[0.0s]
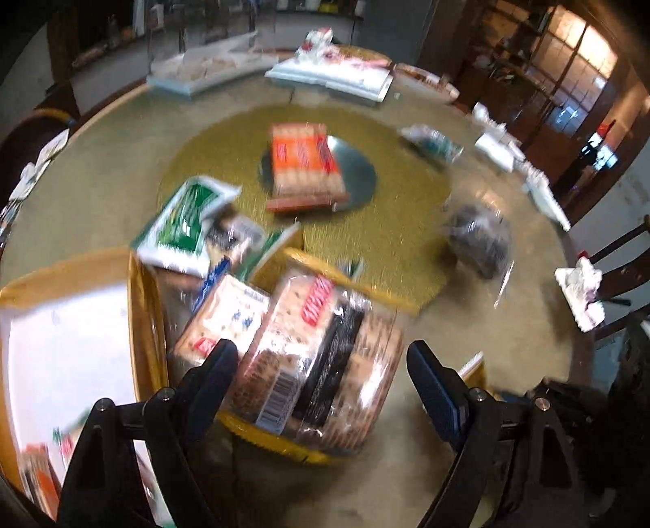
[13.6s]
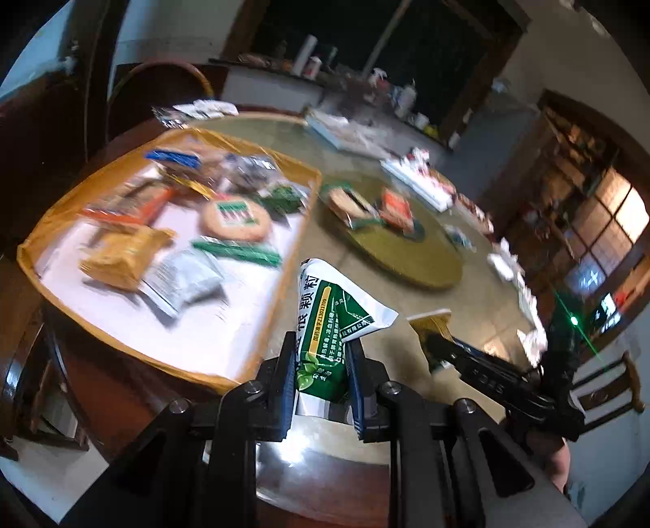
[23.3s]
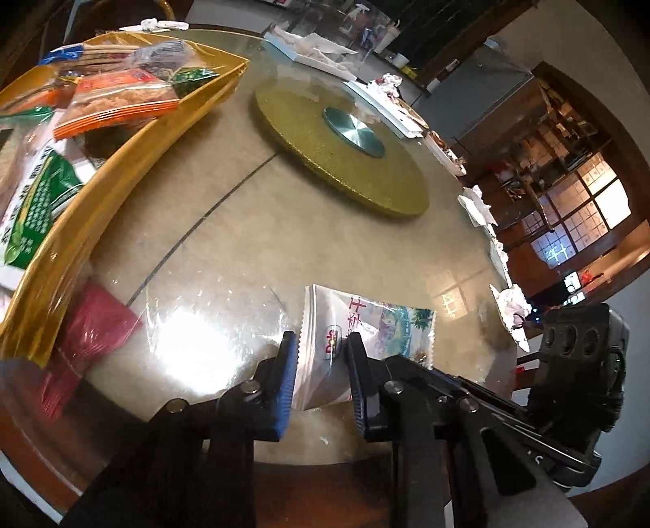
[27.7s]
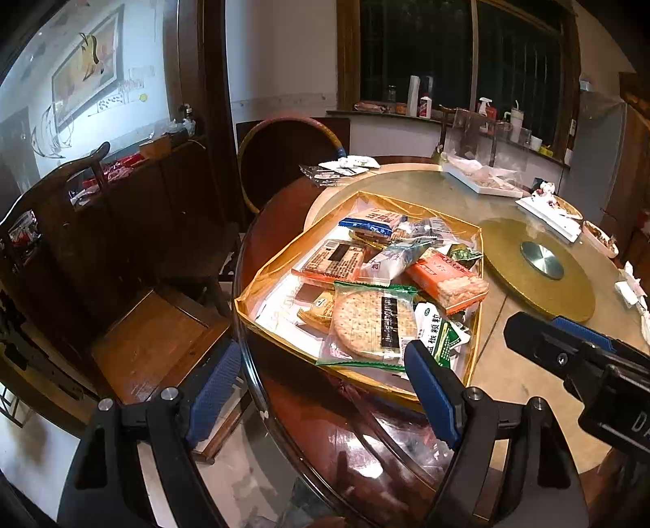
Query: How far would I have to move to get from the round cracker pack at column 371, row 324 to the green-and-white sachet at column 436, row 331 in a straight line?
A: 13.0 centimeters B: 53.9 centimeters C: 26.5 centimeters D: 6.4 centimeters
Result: D
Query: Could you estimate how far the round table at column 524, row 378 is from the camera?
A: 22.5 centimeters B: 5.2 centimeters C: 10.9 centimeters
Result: A
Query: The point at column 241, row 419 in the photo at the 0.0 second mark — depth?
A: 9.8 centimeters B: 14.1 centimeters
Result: A
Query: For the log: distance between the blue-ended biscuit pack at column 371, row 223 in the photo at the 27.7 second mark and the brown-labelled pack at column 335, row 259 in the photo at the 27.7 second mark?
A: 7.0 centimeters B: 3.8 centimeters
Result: A
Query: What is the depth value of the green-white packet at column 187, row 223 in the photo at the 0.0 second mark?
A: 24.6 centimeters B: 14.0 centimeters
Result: B
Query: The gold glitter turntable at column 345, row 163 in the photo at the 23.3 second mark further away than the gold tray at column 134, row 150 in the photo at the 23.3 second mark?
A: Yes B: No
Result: A
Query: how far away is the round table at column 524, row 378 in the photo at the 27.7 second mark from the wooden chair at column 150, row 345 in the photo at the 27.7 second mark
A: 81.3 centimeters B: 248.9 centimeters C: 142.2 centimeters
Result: A
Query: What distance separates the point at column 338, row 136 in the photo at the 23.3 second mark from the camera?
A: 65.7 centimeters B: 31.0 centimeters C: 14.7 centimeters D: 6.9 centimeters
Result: B
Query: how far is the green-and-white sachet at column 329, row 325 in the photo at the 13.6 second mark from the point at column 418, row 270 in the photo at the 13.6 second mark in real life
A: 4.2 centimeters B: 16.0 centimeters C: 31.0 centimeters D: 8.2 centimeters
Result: C
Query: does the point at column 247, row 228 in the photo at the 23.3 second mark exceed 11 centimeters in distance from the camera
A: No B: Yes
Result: B
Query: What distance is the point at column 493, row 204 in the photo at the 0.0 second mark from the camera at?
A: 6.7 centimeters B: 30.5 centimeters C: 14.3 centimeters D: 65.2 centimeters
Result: B
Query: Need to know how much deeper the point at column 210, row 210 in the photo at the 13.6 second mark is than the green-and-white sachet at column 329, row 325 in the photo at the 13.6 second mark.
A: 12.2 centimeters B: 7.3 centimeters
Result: A
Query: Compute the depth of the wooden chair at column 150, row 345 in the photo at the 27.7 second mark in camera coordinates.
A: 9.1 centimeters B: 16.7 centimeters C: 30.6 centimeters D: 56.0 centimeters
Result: D
